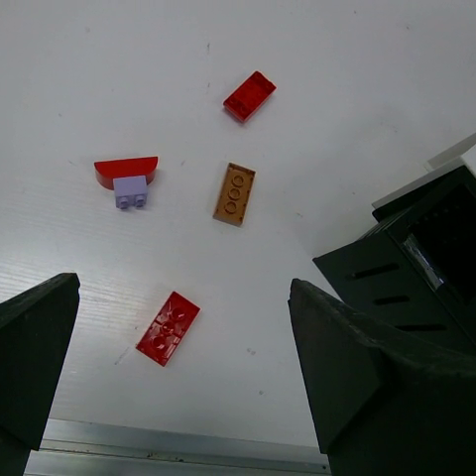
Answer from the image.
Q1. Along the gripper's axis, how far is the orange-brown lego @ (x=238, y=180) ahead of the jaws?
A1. 24.0 cm.

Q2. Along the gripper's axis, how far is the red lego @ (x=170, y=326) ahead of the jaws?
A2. 8.9 cm.

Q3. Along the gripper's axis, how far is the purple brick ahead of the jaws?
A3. 19.6 cm.

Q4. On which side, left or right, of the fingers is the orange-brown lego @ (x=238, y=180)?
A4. Right.

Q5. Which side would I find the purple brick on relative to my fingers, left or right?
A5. Left.

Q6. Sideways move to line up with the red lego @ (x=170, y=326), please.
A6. 2.1 cm to the left.

